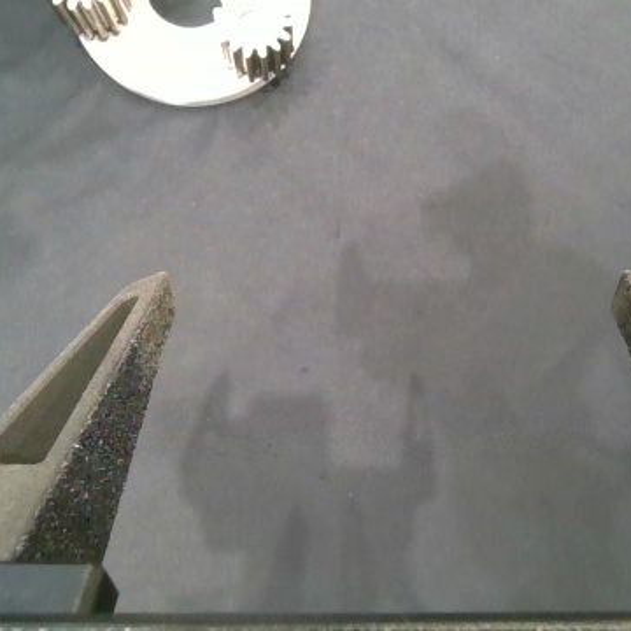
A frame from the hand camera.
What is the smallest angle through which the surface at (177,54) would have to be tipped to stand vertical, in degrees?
90 deg
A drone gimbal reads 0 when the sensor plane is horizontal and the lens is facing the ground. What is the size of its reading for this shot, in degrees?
8 deg
